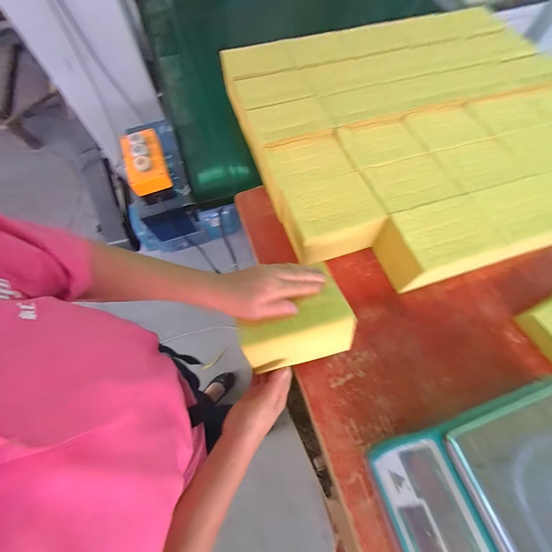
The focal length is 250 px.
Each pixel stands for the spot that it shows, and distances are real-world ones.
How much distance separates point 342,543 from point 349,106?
3.729 feet

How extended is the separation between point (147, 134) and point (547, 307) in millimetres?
847

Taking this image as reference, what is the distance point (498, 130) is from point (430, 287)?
1.249ft

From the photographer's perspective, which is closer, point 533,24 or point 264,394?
point 264,394

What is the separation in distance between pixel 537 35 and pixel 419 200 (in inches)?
75.39

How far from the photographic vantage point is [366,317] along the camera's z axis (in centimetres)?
48.3

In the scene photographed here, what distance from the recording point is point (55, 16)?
2.132 feet

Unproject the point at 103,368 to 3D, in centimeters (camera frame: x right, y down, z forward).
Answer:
(-14.6, 7.9, 21.5)

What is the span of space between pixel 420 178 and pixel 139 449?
59.0 cm

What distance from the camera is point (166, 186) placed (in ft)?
1.72

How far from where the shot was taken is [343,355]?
1.489ft

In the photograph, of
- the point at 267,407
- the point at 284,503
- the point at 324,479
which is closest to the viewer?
the point at 267,407

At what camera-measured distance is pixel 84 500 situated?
0.16 meters

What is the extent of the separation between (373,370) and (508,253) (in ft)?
1.33

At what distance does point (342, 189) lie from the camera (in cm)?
48.3

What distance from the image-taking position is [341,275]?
52.6 cm

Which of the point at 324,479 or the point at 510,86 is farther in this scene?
the point at 324,479

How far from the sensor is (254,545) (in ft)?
3.27

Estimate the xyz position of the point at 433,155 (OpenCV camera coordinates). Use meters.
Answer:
(0.322, -0.245, 0.517)

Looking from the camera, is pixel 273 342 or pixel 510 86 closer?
pixel 273 342

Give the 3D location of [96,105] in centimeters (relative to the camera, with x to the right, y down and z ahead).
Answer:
(-66.7, -63.4, 94.0)

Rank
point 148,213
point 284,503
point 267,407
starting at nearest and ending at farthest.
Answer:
point 267,407 → point 148,213 → point 284,503

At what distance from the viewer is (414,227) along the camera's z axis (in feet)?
1.45
